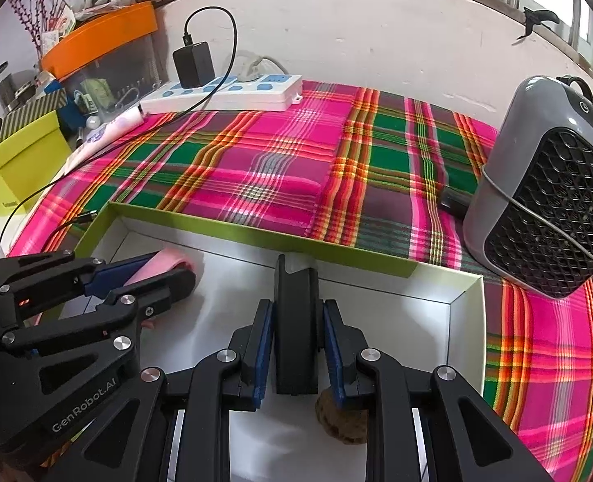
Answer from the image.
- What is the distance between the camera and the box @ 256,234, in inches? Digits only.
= 4.9
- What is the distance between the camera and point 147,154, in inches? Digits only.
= 9.5
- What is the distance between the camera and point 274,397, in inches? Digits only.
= 4.2
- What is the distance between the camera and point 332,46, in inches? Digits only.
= 12.6
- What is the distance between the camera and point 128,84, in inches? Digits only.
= 13.6
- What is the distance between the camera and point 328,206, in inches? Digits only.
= 6.9
